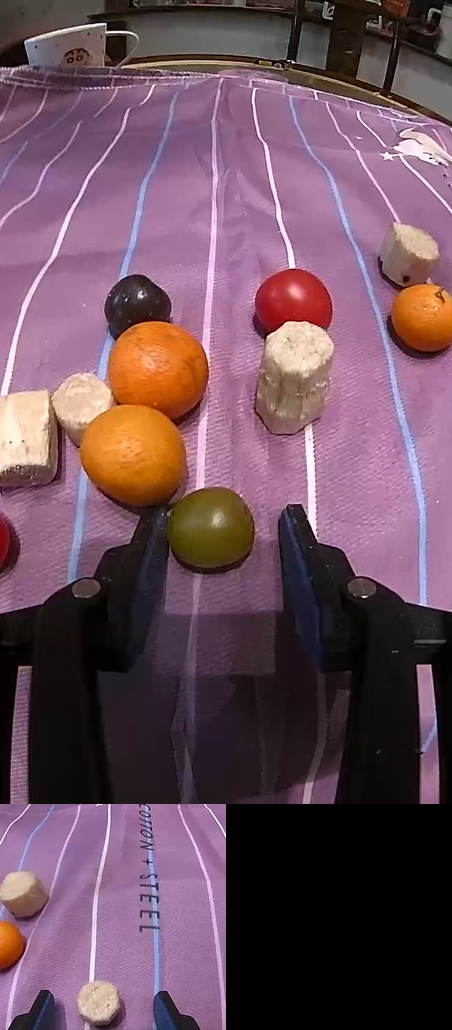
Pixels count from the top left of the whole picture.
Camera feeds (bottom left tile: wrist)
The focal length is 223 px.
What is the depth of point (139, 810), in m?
0.214
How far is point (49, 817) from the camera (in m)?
0.249
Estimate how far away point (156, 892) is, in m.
0.160
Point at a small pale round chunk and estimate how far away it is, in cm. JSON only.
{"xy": [99, 1002], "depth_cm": 10.3}
